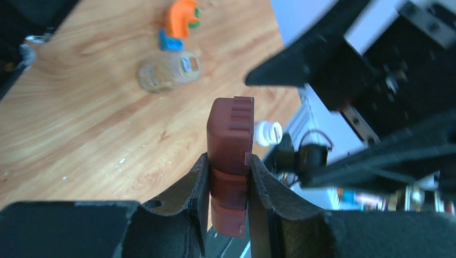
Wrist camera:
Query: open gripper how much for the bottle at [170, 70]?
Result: About 5.0cm across.
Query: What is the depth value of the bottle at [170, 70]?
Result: It's 30.2cm away.
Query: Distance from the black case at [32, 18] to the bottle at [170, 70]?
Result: approx 14.0cm
